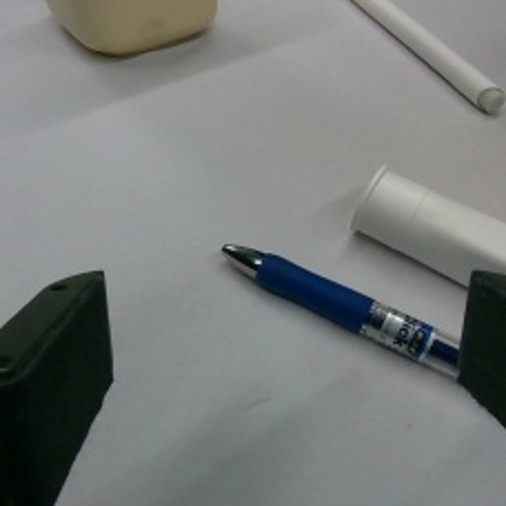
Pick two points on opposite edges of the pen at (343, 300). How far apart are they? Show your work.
Actual size ≈ 1.1 cm
Opposite edges: (334, 320), (350, 288)
Size in pixels = √((350 - 334)² + (320 - 288)²) = 36 px
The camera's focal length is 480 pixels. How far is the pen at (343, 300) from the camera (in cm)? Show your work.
Depth = focal length · actual size / size in pixels = 480 · 1.1 / 36 = 14.7 cm
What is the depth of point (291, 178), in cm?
20.2
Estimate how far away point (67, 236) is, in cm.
17.7
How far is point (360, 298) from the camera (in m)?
0.152
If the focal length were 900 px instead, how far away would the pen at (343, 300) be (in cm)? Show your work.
Depth = focal length · actual size / size in pixels = 900 · 1.1 / 36 = 27.5 cm
